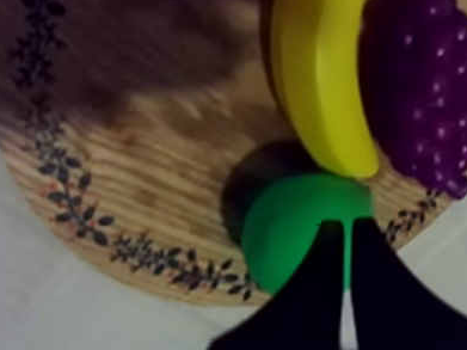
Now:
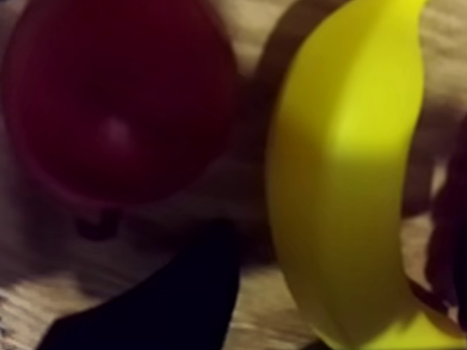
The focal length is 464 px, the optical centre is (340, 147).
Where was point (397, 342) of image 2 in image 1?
[343, 115]
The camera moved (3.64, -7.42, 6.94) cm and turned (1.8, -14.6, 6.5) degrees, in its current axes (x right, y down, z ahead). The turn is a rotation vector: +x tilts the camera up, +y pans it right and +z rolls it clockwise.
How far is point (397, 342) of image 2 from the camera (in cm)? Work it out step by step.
Match in image 1: (343, 115)
Lens distortion: too large to triangulate
Depth ≈ 13.9 cm
